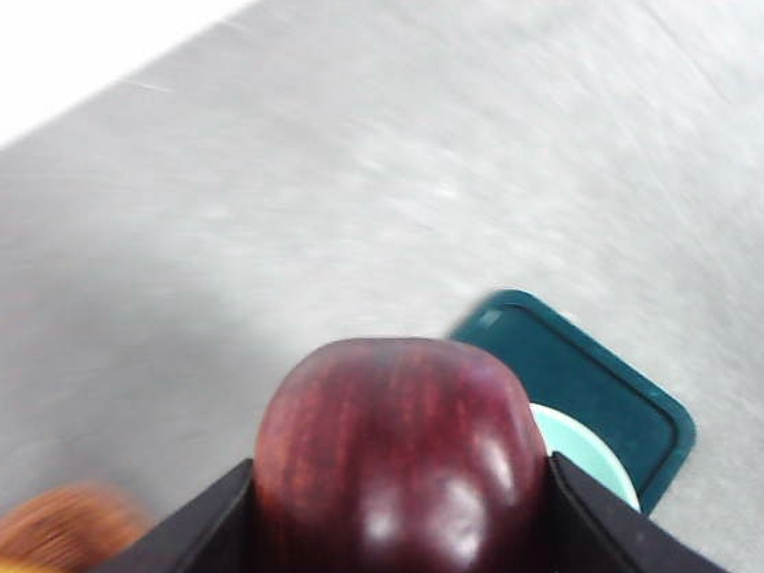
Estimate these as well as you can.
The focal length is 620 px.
> distance from fingertips to the plum at pixel (402, 495)?
The plum at pixel (402, 495) is 2.8 centimeters away.
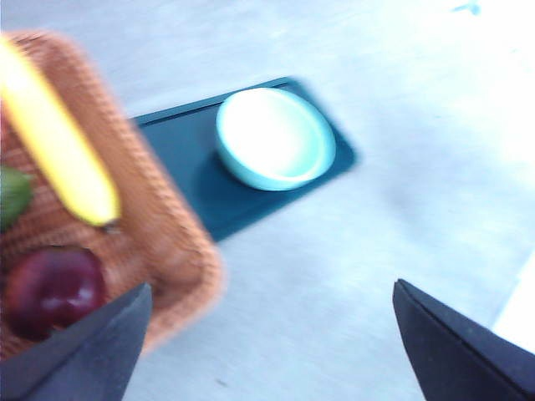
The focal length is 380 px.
> distance from fingertips to the wicker basket at pixel (180, 251)?
The wicker basket at pixel (180, 251) is 19.9 centimeters away.
